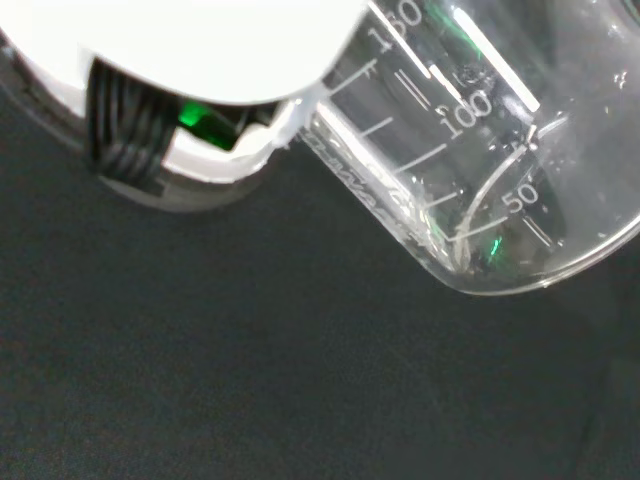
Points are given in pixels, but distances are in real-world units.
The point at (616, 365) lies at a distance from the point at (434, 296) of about 108 mm.
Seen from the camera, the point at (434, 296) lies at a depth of 275 mm.
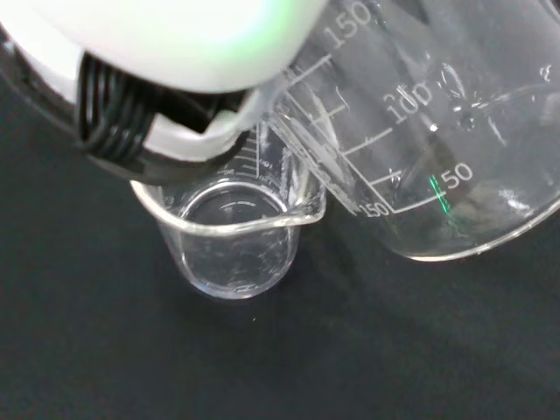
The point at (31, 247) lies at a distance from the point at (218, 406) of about 124 mm.
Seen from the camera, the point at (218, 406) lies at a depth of 248 mm.
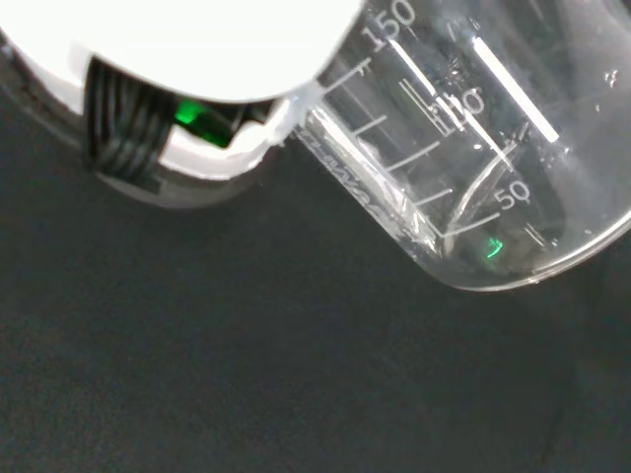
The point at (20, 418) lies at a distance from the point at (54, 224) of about 70 mm.
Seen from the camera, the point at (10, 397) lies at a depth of 214 mm.
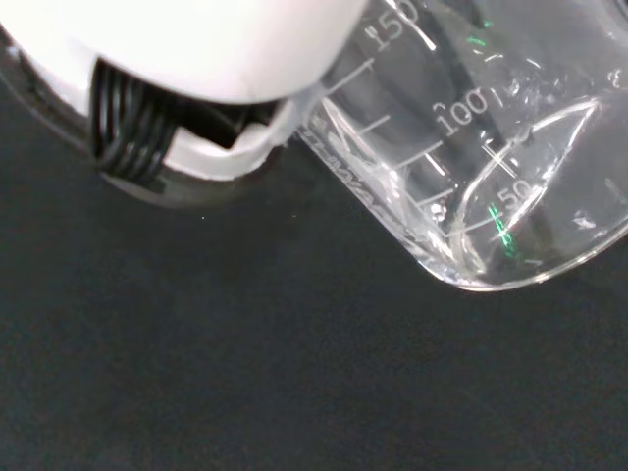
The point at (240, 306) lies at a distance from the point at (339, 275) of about 41 mm.
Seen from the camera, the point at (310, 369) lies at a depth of 231 mm.
